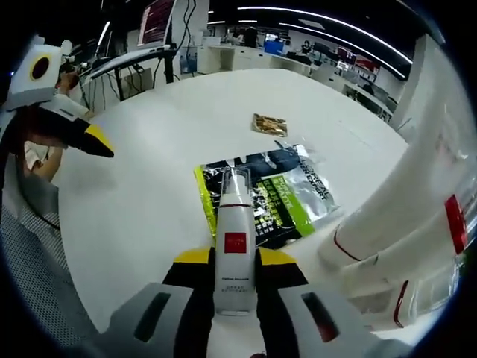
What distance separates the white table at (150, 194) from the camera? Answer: 6 in
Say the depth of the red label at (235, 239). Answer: 4 in
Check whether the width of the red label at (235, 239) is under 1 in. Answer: Yes
